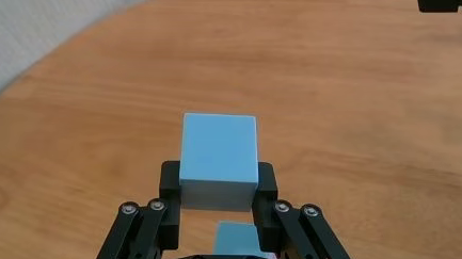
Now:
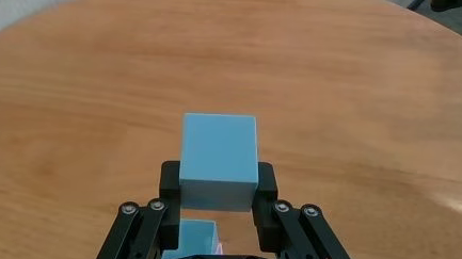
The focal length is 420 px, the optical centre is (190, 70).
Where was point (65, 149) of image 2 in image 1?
[131, 152]
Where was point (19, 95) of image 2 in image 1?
[88, 101]
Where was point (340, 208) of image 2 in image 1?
[390, 209]
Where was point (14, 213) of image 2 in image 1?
[91, 210]
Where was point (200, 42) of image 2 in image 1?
[251, 45]
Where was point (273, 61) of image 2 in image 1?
[323, 63]
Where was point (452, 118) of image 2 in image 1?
out of view
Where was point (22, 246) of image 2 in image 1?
[100, 239]
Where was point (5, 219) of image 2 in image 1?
[84, 215]
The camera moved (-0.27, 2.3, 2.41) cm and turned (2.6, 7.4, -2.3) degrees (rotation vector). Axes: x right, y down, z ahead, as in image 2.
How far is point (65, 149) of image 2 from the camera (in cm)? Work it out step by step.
Same point in image 1: (131, 152)
Lens distortion: small
Corrected for the turn = (131, 152) rotated by (-2.6, -7.4, 2.3) degrees = (70, 171)
Parallax in y = 171 - 149 = 22 px
Pixels from centre = 171 - 70 = 101 px
Depth = (focal length × move down - pixels from centre × move ahead) / parallax = (420 × 2.3 - 101 × 2.41) / 22 = (966 - 243.41) / 22 = 722.59 / 22 = 32.8 cm
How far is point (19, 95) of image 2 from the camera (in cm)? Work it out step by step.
Same point in image 1: (88, 101)
Lens distortion: small
Corrected for the turn = (88, 101) rotated by (-2.6, -7.4, 2.3) degrees = (26, 117)
Parallax in y = 117 - 95 = 22 px
Pixels from centre = 117 - 70 = 47 px
Depth = (focal length × move down - pixels from centre × move ahead) / parallax = (420 × 2.3 - 47 × 2.41) / 22 = (966 - 113.27) / 22 = 852.73 / 22 = 38.8 cm
